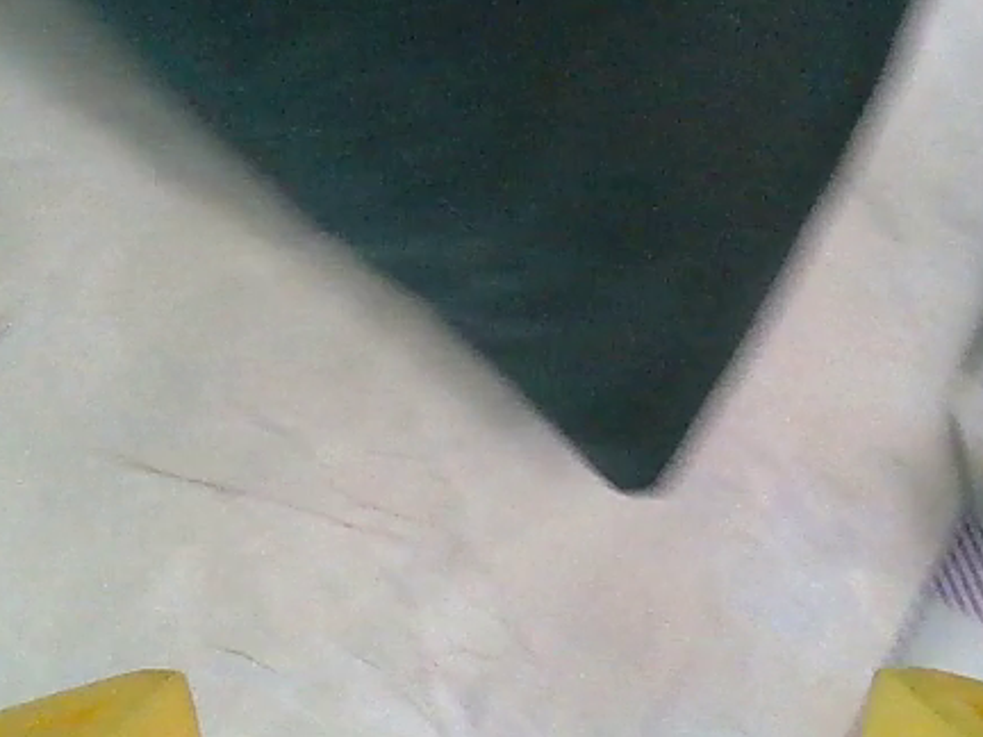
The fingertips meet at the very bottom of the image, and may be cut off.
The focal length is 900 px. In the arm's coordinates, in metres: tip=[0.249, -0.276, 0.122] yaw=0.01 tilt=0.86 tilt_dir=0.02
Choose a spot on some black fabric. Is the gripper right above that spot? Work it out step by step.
Black fabric: pixel (476, 92)
Where the gripper would land: (91, 430)
Error right in the picture ≈ 0.070 m
Error up in the picture ≈ 0.049 m
Picture right, in the arm's axes = (cos(yaw), sin(yaw)) = (cos(0.01), sin(0.01)) = (1.000, 0.010)
Picture up, in the arm's axes = (-sin(yaw), cos(yaw)) = (-0.010, 1.000)
Move = error right × picture right + error up × picture up = 0.070 × (1.000, 0.010) + 0.049 × (-0.010, 1.000) = (0.070, 0.050) m
Goal = tip + move = (0.249, -0.276) + (0.070, 0.050) = (0.319, -0.226) m
Length of the move = √(0.070² + 0.050²) = 0.086 m
Lined up (within 0.02 m)? 0.086 ≥ 0.02, so no
